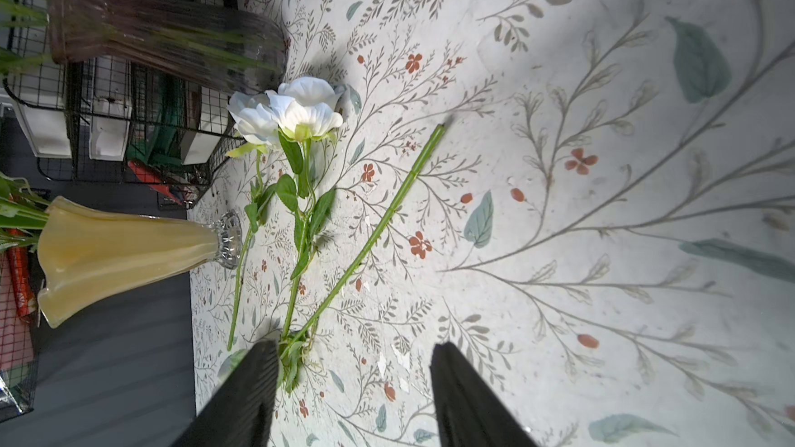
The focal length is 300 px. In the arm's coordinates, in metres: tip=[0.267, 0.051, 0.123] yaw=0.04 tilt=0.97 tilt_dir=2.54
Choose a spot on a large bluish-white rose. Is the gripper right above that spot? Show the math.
Large bluish-white rose: pixel (305, 100)
Spot straight below the gripper: (358, 357)
Error right in the image ~ -0.158 m
Error up in the image ~ 0.128 m
Image right, in the arm's axes = (cos(yaw), sin(yaw)) = (cos(0.04), sin(0.04)) = (0.999, 0.040)
Image up, in the arm's axes = (-sin(yaw), cos(yaw)) = (-0.040, 0.999)
Move = error right * image right + error up * image up = -0.158 * (0.999, 0.040) + 0.128 * (-0.040, 0.999) = (-0.163, 0.122) m
Goal = tip + move = (0.267, 0.051) + (-0.163, 0.122) = (0.104, 0.173) m
Distance to move = sqrt((-0.163)**2 + 0.122**2) = 0.204 m
Lined up (within 0.02 m)? 0.204 >= 0.02, so no
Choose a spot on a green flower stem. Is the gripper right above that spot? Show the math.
Green flower stem: pixel (440, 128)
Spot straight below the gripper: (358, 357)
Error right in the image ~ -0.044 m (measured parallel to the ground, though from here the point appears right of the landing spot)
Error up in the image ~ 0.093 m
Image right, in the arm's axes = (cos(yaw), sin(yaw)) = (cos(0.04), sin(0.04)) = (0.999, 0.040)
Image up, in the arm's axes = (-sin(yaw), cos(yaw)) = (-0.040, 0.999)
Move = error right * image right + error up * image up = -0.044 * (0.999, 0.040) + 0.093 * (-0.040, 0.999) = (-0.048, 0.091) m
Goal = tip + move = (0.267, 0.051) + (-0.048, 0.091) = (0.219, 0.142) m
Distance to move = sqrt((-0.048)**2 + 0.091**2) = 0.103 m
Lined up (within 0.02 m)? 0.103 >= 0.02, so no
